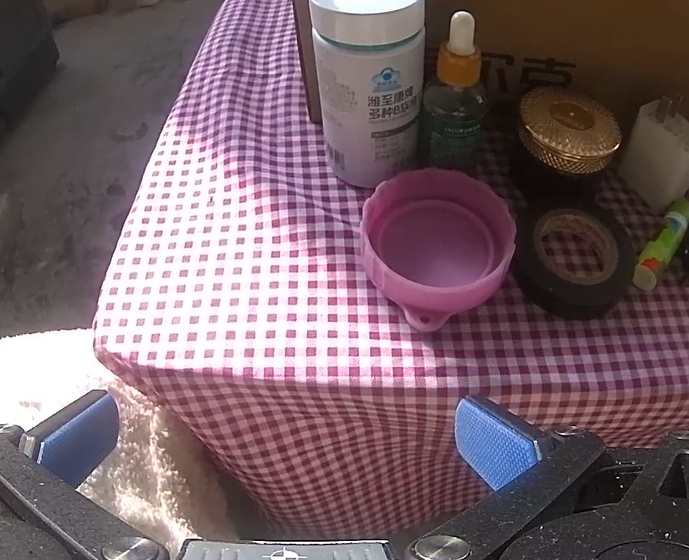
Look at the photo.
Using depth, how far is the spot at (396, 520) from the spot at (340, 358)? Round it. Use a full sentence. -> Measured point to point, the spot at (396, 520) and the spot at (340, 358) are 17 centimetres apart.
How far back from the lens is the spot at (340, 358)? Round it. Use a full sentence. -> The distance between the lens and the spot at (340, 358) is 22 centimetres.
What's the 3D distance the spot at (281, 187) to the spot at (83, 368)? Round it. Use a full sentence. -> Taking depth into account, the spot at (281, 187) and the spot at (83, 368) are 13 centimetres apart.
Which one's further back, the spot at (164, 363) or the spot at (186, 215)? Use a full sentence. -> Depth comparison of the spot at (164, 363) and the spot at (186, 215): the farther is the spot at (186, 215).
